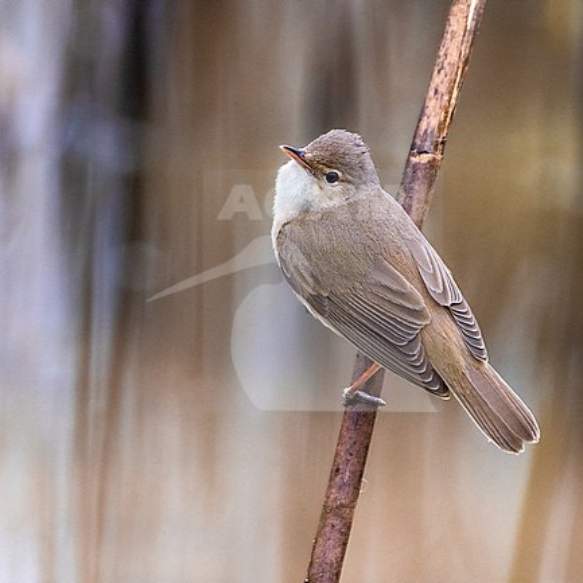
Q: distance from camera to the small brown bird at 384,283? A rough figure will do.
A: Roughly 19 inches.
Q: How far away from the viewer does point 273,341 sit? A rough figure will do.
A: Roughly 19 inches.
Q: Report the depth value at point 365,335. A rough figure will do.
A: Roughly 18 inches.
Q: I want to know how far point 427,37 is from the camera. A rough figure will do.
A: Roughly 19 inches.
